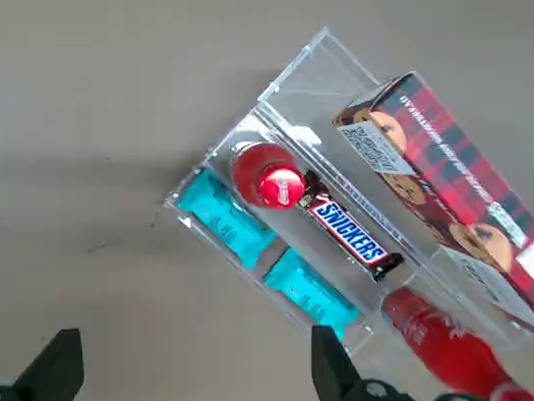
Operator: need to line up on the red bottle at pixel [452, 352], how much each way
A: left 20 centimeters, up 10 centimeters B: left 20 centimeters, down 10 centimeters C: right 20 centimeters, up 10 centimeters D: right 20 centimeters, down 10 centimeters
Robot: D
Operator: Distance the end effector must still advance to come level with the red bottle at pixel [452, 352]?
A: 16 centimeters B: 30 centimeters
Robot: A
